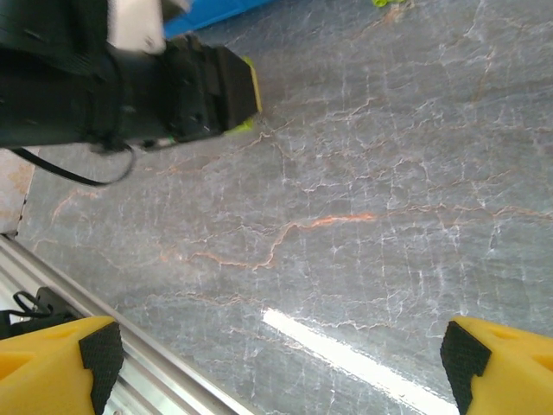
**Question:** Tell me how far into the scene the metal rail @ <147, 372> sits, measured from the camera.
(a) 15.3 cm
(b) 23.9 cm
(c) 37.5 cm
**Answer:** c

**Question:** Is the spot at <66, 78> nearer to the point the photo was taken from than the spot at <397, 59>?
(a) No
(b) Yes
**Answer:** b

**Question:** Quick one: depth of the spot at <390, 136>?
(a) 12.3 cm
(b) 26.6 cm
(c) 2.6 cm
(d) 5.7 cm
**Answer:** b

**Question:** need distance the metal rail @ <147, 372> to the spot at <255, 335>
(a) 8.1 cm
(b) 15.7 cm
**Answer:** b

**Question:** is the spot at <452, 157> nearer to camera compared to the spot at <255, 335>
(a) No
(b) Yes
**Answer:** b

